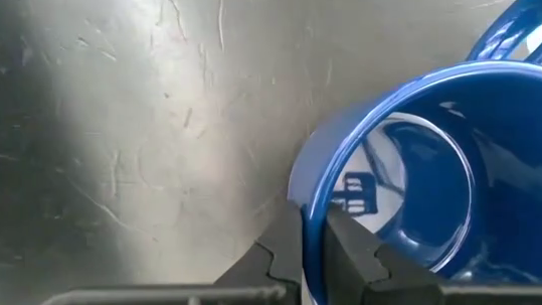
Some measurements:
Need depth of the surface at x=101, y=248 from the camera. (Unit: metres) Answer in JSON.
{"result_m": 0.211}
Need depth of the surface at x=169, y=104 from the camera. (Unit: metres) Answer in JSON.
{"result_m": 0.220}
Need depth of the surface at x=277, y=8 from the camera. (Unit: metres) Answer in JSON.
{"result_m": 0.228}
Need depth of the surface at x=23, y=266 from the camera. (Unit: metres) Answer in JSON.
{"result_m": 0.208}
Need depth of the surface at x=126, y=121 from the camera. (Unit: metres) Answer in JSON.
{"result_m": 0.219}
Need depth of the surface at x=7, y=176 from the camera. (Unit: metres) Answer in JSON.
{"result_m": 0.213}
